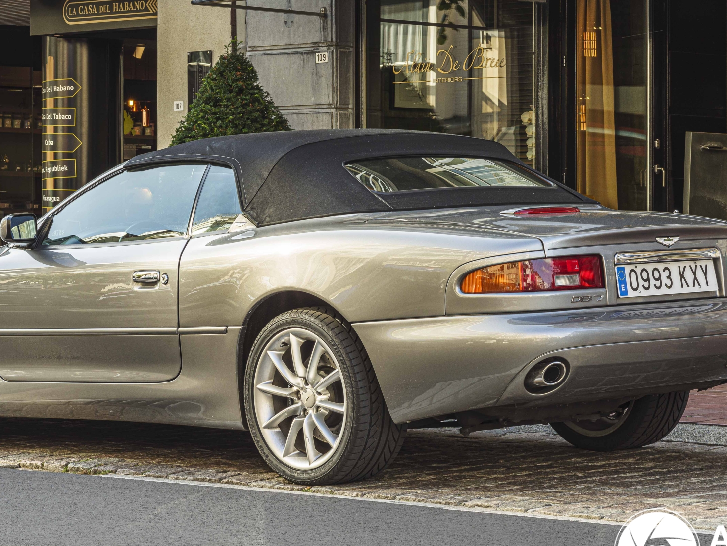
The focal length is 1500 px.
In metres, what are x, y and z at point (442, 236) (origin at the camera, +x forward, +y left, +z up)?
(5.62, -0.29, 0.14)

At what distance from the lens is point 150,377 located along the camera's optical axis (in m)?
6.44

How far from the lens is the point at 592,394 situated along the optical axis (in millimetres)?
5552

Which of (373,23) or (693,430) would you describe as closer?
(693,430)

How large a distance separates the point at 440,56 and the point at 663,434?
7.84m

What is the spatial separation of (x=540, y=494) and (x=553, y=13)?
835 cm

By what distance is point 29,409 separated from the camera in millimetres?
6963

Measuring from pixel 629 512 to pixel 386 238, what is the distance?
135cm

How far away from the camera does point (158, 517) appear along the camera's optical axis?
18.0 ft

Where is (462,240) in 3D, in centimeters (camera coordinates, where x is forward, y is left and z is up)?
(556, -37, 12)

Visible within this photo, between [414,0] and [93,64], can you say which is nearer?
[414,0]

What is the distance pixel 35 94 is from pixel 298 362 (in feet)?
53.4

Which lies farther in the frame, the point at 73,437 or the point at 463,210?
the point at 73,437

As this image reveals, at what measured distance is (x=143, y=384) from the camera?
647cm

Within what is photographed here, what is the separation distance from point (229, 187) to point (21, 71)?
50.8 ft

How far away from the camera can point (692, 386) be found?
19.3 ft

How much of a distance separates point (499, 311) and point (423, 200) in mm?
985

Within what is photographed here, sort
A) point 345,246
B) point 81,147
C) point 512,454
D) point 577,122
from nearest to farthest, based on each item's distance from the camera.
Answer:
1. point 345,246
2. point 512,454
3. point 577,122
4. point 81,147

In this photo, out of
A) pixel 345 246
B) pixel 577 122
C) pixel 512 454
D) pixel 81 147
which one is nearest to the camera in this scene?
pixel 345 246

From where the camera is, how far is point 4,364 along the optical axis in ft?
23.0

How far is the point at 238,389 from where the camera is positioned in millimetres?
6158

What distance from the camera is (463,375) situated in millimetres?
5500

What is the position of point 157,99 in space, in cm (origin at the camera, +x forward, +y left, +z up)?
(1685, 234, 196)
